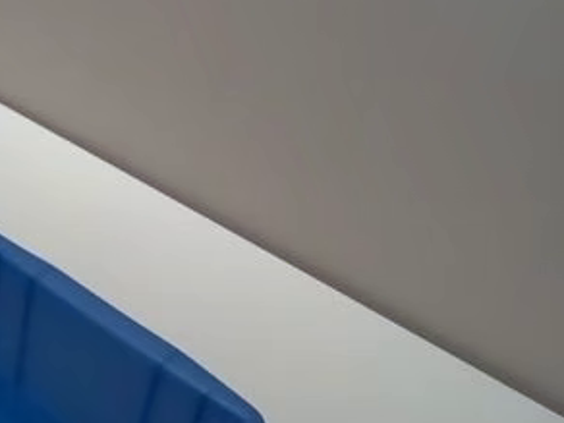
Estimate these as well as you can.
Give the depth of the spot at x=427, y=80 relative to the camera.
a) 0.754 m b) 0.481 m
b
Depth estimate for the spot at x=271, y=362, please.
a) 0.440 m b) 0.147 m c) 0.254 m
a
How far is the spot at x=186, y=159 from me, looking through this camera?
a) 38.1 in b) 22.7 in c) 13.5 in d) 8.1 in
b
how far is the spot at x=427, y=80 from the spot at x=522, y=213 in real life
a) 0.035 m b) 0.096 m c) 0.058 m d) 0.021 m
b
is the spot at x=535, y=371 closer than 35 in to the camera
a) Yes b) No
a
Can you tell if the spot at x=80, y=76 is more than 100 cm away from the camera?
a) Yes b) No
b
